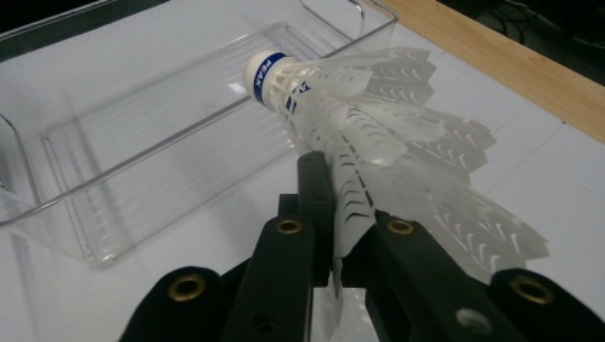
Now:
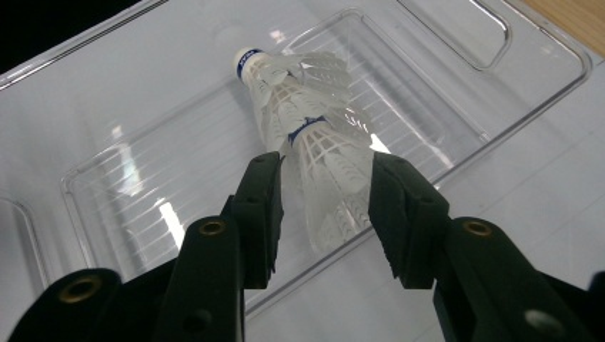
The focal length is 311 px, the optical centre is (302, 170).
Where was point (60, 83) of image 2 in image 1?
[46, 67]
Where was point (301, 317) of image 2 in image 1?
[234, 207]
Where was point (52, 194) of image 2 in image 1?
[30, 140]
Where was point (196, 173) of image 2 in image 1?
[157, 121]
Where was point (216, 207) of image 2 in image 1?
[171, 141]
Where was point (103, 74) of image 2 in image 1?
[85, 62]
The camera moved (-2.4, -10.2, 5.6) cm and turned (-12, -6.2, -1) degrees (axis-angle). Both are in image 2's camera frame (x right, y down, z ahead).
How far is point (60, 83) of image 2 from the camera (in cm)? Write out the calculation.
Match in image 1: (46, 67)
Lens distortion: small
Corrected for the turn = (46, 67) rotated by (12, 6.2, 1) degrees = (80, -4)
Disparity in y = -4 − 83 = -87 px
Pixels from centre = -4 − 170 = -174 px
Depth = (focal length × move down − pixels from centre × move ahead) ÷ disparity = (311 × (-10.2) − (-174) × 5.6) ÷ (-87) = (-3172.2 − (-974.4)) ÷ (-87) = -2197.8 ÷ (-87) = 25.3 cm
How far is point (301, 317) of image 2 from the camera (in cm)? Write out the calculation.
Match in image 1: (234, 207)
Lens distortion: small
Corrected for the turn = (234, 207) rotated by (12, 6.2, 1) degrees = (269, 141)
Disparity in y = 141 − 317 = -176 px
Pixels from centre = 141 − 170 = -29 px
Depth = (focal length × move down − pixels from centre × move ahead) ÷ disparity = (311 × (-10.2) − (-29) × 5.6) ÷ (-176) = (-3172.2 − (-162.4)) ÷ (-176) = -3009.8 ÷ (-176) = 17.1 cm
